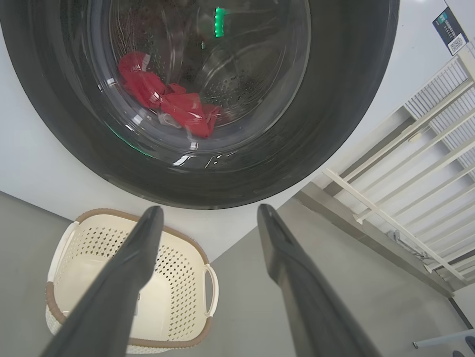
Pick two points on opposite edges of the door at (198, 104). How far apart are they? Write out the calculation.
Actual size ≈ 47.9 cm
Edge pixels: (32, 104), (369, 104)
Size in the image = 369 - 32 = 337 px
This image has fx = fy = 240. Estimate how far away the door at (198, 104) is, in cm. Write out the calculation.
Depth = focal length · actual size / size in the image = 240 · 47.9 / 337 = 34.1 cm
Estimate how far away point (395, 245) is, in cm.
157.1
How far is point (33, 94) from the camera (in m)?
0.337
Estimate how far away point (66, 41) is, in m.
0.310
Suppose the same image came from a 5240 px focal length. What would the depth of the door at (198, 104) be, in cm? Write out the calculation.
Depth = focal length · actual size / size in the image = 5240 · 47.9 / 337 = 744.8 cm
